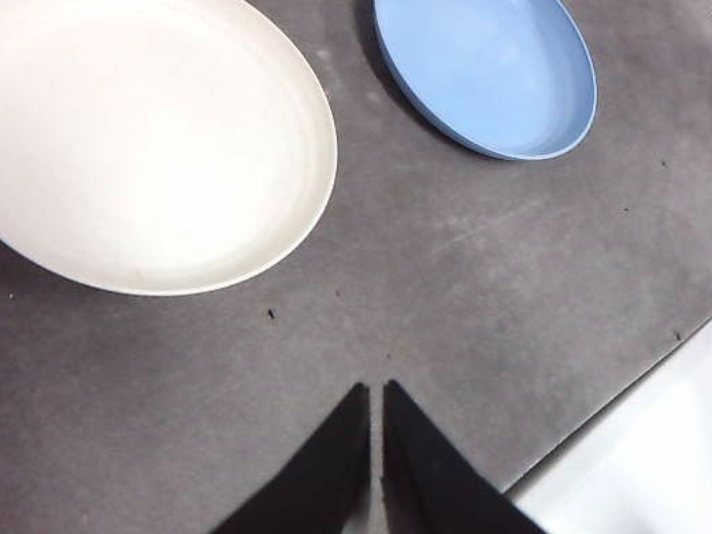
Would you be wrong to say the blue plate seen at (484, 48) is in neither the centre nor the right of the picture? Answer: Yes.
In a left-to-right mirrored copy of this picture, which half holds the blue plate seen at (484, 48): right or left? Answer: Left.
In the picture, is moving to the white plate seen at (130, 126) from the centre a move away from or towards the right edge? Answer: Away from.
